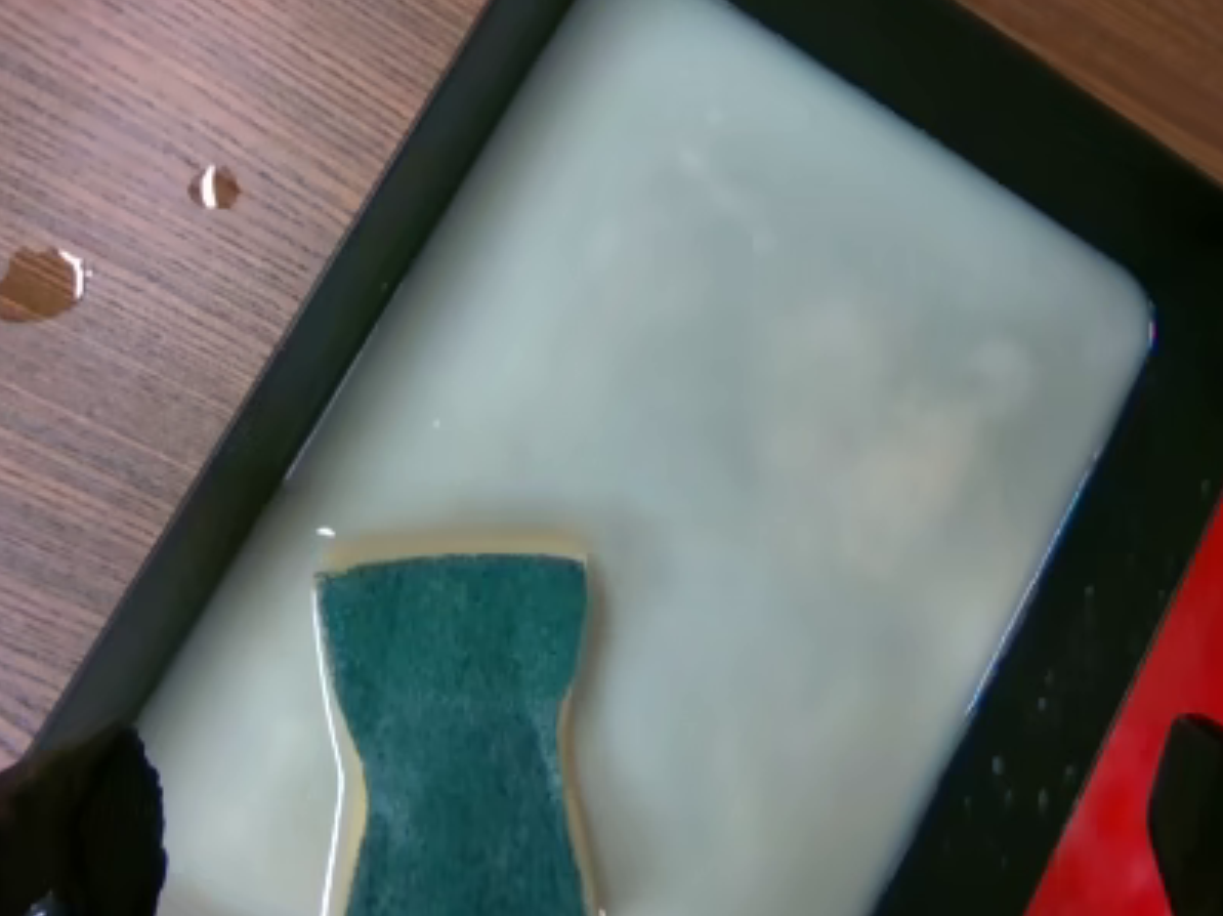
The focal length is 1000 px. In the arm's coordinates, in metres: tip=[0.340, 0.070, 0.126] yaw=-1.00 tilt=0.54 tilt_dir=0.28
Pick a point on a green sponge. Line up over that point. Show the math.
Green sponge: pixel (453, 616)
Going straight down, the gripper lands at: (559, 621)
Error right in the image ~ -0.021 m
Error up in the image ~ 0.001 m
Image right, in the arm's axes = (cos(yaw), sin(yaw)) = (cos(-1.00), sin(-1.00)) = (0.540, -0.841)
Image up, in the arm's axes = (-sin(yaw), cos(yaw)) = (0.841, 0.540)
Move = error right * image right + error up * image up = -0.021 * (0.540, -0.841) + 0.001 * (0.841, 0.540) = (-0.010, 0.018) m
Goal = tip + move = (0.340, 0.070) + (-0.010, 0.018) = (0.330, 0.088) m
Length of the move = sqrt((-0.010)**2 + 0.018**2) = 0.021 m
Lined up to begin with (within 0.02 m)? 0.021 >= 0.02, so no
